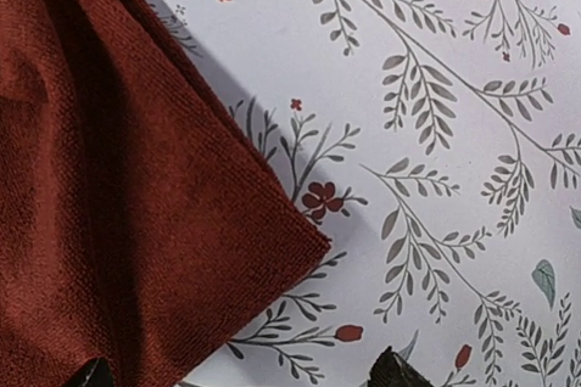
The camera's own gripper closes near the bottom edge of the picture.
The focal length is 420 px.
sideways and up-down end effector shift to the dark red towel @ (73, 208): 4.7 cm left and 3.0 cm up
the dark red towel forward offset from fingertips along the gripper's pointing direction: 3.2 cm
